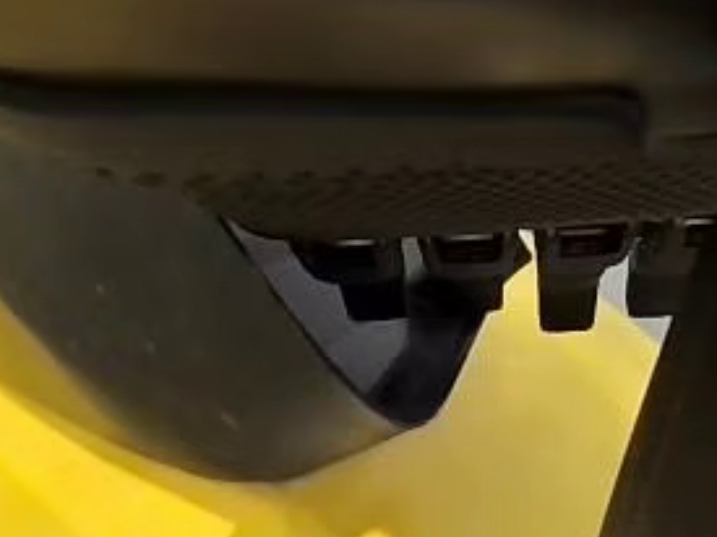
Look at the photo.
| pixel (142, 43) z distance from camera (cm) | 6.2 |
| depth to pixel (603, 87) (cm) | 5.9 |
| depth of pixel (324, 149) (cm) | 6.7 |
| estimated depth of pixel (295, 147) (cm) | 6.7 |
| depth difference (pixel (316, 496) farther than pixel (40, 285)) (cm) | 3.0 |
| real distance pixel (295, 147) to pixel (603, 87) (cm) | 2.5 |
| range to pixel (209, 194) (cm) | 7.9 |
